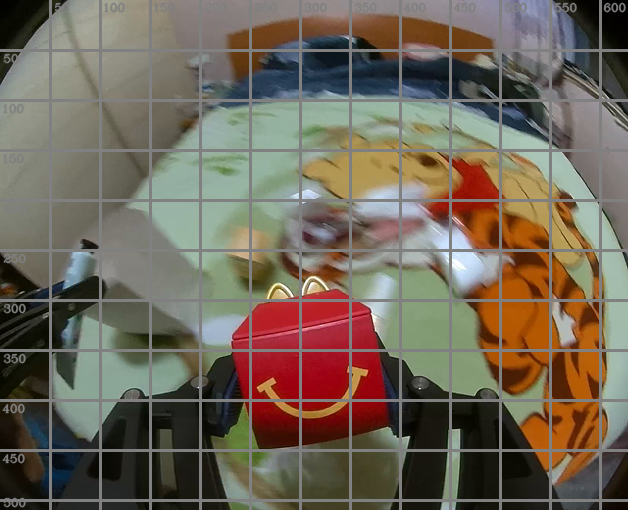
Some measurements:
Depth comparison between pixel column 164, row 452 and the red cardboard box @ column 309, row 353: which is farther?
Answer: pixel column 164, row 452
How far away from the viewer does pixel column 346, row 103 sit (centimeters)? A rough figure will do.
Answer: 70 centimeters
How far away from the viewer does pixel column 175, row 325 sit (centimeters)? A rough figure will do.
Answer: 30 centimeters
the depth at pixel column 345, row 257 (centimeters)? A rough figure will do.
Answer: 37 centimeters
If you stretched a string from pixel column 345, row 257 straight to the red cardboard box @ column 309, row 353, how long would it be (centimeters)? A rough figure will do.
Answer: 30 centimeters
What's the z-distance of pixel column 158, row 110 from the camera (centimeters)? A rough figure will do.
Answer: 110 centimeters
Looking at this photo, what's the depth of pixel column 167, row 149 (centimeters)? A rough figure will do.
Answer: 129 centimeters
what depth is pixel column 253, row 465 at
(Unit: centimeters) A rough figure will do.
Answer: 22 centimeters
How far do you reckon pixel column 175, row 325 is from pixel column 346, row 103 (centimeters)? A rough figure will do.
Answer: 84 centimeters
